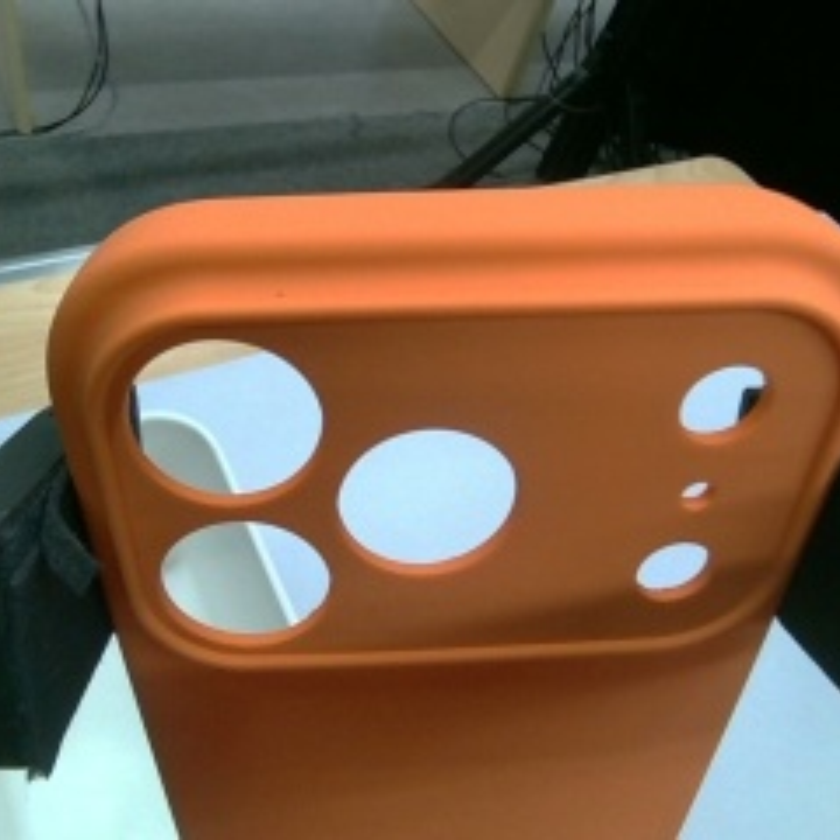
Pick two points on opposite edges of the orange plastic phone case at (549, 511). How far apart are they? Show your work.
True size ~ 7.5 cm
Edge pixels: (90, 517), (818, 509)
Size in pixels = sqrt((818 - 90)**2 + (517 - 509)**2) = 728 px
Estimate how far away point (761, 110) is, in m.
1.338
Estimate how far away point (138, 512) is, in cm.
7.6
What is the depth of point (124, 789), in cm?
27.4
